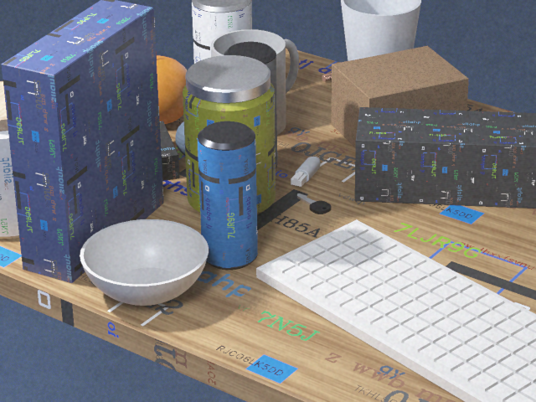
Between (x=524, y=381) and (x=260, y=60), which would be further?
(x=260, y=60)

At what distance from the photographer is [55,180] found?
1.430 metres

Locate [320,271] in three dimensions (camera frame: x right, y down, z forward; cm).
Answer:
(4.8, 6.5, 146.2)

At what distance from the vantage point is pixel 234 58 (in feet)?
5.147

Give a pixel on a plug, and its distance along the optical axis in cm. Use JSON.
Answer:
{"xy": [306, 171], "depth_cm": 163.5}

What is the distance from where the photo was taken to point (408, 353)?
1353mm

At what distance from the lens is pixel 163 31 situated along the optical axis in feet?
12.434

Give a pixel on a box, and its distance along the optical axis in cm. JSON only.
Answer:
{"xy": [84, 133], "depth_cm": 144.1}

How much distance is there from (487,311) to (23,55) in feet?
1.533

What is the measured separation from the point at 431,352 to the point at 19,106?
1.380 feet

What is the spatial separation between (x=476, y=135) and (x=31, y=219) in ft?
1.463

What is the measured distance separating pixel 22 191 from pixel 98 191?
2.87 inches

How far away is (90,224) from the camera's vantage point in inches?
58.54

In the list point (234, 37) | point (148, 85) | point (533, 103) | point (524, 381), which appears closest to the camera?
point (524, 381)

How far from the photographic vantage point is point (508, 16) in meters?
3.842

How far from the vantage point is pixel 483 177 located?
1.578 meters

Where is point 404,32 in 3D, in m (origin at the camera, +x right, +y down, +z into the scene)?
(0.151, -0.186, 1.756)

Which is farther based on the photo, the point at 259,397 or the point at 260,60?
the point at 260,60

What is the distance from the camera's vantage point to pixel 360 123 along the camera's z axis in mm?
1604
